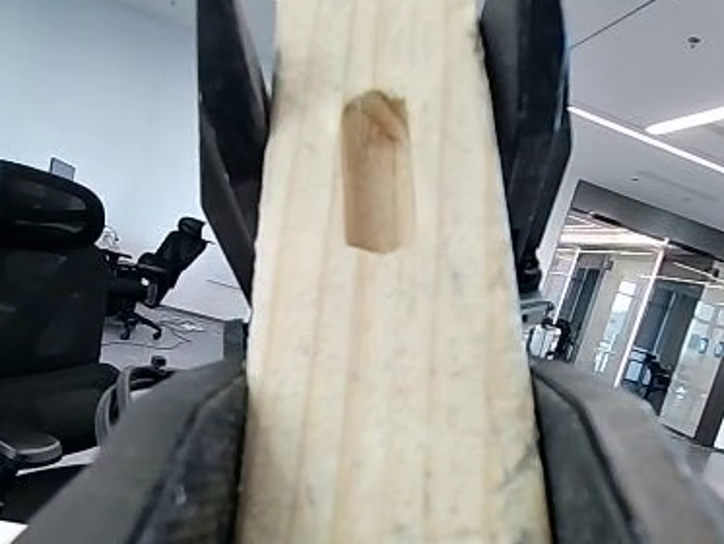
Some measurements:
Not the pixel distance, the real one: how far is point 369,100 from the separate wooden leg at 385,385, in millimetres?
Point 369,100 and the separate wooden leg at 385,385 sit about 48 millimeters from each other.
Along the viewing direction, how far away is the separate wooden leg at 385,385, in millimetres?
The separate wooden leg at 385,385 is at a depth of 76 millimeters.
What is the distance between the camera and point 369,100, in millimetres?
The depth of point 369,100 is 98 millimeters.
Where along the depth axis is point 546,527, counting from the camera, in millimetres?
The camera is separated from point 546,527 by 70 millimeters.
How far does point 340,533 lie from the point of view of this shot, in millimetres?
Point 340,533 sits 69 millimeters from the camera.
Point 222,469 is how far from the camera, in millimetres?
In camera coordinates, point 222,469 has a depth of 71 millimeters.
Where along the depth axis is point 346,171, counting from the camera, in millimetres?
From where the picture was taken, point 346,171 is about 93 millimeters away.
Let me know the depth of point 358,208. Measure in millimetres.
Point 358,208 appears at a camera distance of 93 millimeters.
